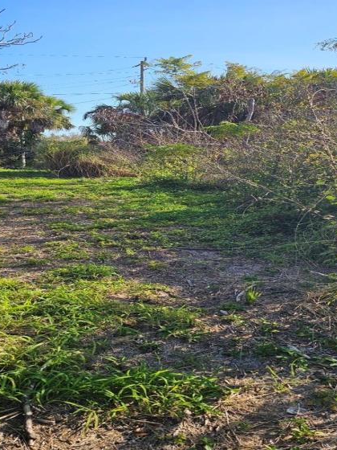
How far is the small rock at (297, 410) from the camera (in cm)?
191.4
